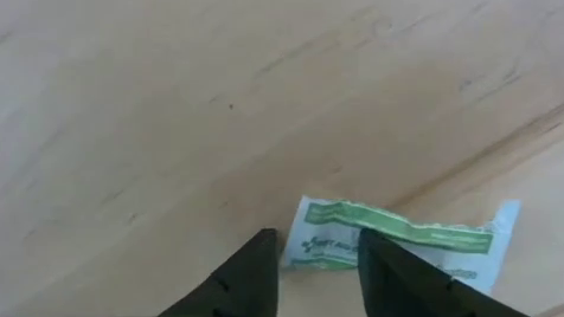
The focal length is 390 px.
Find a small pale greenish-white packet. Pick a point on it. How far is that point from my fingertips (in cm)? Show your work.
Where the fingertips would meet: pixel (323, 245), depth ≈ 11.0 cm
Small pale greenish-white packet: pixel (465, 250), depth ≈ 10.7 cm
Forward = object depth - fingertip depth = 10.7 - 11.0 = -0.3 cm
Right of the fingertips ≈ 4.0 cm
Down from the fingertips ≈ 0.1 cm
Total distance = √(forward² + right² + down²) = √((-0.3)² + 4.0² + 0.1²) = 4.0 cm
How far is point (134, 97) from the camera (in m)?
0.098
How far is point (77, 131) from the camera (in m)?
0.101
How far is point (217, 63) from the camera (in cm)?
9.5
